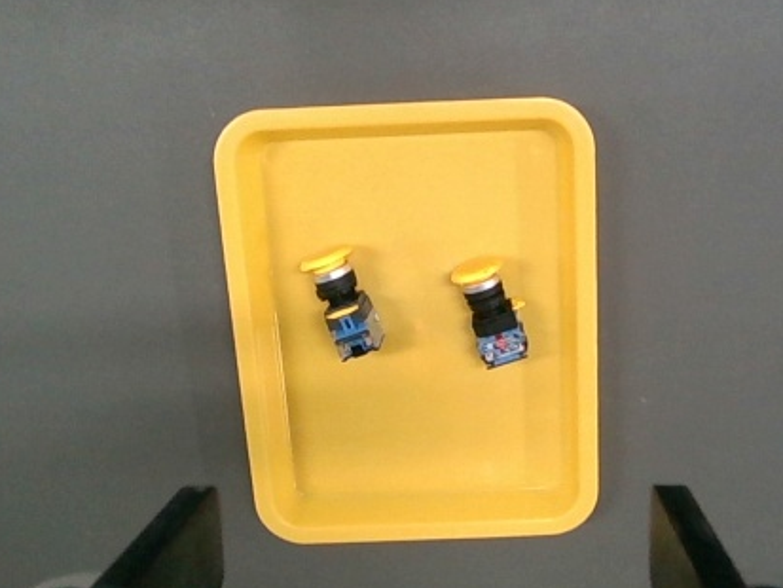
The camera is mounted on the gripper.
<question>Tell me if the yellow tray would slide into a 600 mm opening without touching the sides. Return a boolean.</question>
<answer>true</answer>
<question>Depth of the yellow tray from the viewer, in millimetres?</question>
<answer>586 mm</answer>
